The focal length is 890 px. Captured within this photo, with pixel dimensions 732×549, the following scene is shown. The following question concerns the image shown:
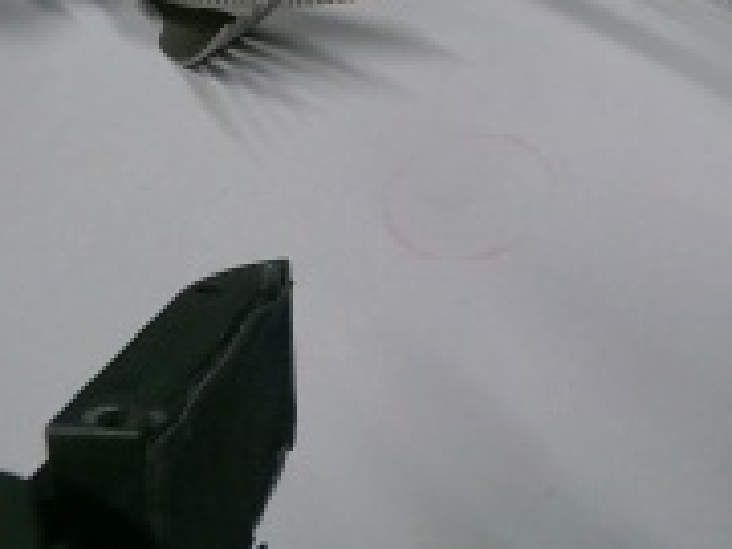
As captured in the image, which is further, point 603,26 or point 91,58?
point 91,58

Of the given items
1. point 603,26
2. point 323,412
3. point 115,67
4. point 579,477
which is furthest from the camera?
point 115,67

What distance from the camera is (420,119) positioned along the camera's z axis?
219 millimetres

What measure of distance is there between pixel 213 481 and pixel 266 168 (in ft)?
0.493

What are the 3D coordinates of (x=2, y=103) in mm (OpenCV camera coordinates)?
(-102, -49, 266)

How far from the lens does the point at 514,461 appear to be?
15.4 centimetres

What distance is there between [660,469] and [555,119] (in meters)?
0.094

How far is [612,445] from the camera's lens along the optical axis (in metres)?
0.151

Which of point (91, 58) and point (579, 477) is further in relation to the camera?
point (91, 58)

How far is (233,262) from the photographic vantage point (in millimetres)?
203

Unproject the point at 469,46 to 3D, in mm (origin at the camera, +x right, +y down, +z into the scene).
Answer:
(28, -61, 234)

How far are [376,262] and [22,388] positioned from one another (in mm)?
77

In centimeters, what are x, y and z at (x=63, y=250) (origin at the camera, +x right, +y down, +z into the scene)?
(-7.0, -0.6, 21.9)

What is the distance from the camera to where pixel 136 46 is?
0.885ft

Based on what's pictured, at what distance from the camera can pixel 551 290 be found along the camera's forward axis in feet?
0.576

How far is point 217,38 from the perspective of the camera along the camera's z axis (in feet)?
0.833

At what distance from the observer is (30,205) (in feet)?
0.766

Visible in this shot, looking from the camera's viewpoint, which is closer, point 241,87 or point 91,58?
point 241,87

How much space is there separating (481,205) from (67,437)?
0.138 meters

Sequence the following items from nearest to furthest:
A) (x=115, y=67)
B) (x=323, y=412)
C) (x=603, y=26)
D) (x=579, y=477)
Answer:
1. (x=579, y=477)
2. (x=323, y=412)
3. (x=603, y=26)
4. (x=115, y=67)

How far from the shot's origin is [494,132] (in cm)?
21.0

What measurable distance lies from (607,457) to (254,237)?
0.096 m

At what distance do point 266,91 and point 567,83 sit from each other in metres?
0.081
